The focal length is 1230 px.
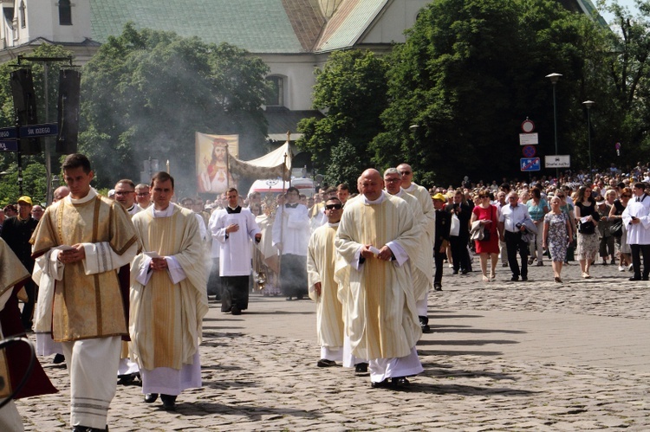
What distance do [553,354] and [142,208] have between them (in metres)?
4.25

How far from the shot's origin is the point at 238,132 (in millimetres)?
67125

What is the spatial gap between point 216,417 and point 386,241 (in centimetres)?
243

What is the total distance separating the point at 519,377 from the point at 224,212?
8.81 meters

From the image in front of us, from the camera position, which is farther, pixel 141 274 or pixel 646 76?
pixel 646 76

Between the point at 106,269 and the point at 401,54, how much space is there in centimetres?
5862

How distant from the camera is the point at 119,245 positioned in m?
8.45

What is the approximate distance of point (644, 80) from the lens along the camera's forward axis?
74.9 m

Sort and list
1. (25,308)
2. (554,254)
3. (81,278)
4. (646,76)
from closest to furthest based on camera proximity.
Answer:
1. (81,278)
2. (25,308)
3. (554,254)
4. (646,76)

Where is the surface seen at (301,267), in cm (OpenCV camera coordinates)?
(-42, 91, 2158)

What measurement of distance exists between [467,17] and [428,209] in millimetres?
47125

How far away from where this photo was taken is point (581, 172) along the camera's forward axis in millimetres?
49062

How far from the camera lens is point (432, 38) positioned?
60.6m

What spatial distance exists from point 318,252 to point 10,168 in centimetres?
5356

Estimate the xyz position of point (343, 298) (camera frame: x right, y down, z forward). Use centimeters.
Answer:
(16, 73, 1088)

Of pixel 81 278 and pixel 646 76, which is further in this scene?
pixel 646 76

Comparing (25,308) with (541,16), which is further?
(541,16)

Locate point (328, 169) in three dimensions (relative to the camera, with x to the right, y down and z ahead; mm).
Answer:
(231, -2768, 72938)

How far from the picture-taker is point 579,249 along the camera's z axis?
22797 mm

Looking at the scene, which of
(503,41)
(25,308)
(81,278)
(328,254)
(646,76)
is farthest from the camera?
(646,76)

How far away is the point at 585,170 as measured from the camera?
5719 centimetres

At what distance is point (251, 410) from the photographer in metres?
9.16

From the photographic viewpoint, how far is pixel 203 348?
44.8ft
